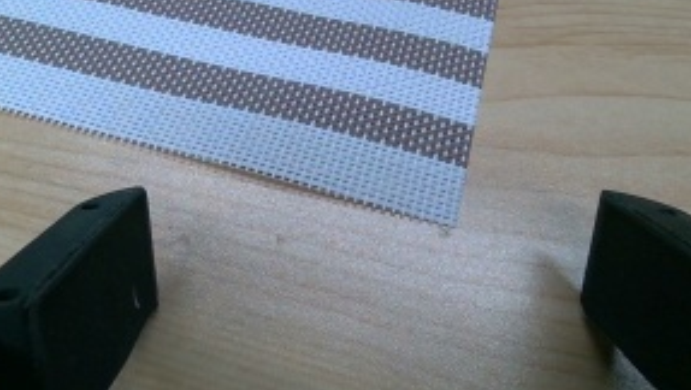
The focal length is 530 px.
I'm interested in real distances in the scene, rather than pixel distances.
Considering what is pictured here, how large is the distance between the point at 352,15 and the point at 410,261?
67mm

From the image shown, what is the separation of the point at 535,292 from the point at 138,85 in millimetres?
98

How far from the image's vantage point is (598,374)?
0.097m

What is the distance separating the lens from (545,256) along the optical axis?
0.106 m

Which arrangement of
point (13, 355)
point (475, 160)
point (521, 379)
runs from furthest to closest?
point (475, 160) > point (521, 379) > point (13, 355)

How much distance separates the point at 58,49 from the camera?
0.126 meters

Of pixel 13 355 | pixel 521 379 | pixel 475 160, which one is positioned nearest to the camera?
pixel 13 355

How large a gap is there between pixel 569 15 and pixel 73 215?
127 mm

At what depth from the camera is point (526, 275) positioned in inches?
4.11

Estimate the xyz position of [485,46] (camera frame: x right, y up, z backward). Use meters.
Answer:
(0.035, 0.037, -0.131)

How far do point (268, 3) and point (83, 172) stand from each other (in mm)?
63

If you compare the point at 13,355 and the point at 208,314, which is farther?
the point at 208,314

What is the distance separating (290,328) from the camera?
9.8 centimetres

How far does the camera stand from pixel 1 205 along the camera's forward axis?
10.6 centimetres

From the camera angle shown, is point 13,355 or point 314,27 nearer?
point 13,355

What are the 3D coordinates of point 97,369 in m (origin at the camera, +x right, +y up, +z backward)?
(-0.033, -0.023, -0.068)

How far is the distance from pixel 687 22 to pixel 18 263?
159 mm

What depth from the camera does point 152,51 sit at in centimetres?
12.6

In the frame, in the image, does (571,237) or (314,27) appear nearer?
(571,237)

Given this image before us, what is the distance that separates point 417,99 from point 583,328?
5.9cm

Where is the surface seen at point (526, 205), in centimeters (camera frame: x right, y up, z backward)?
(3.8, -0.2, -11.1)

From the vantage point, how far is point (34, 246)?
6.5 cm

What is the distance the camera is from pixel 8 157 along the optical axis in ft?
0.366
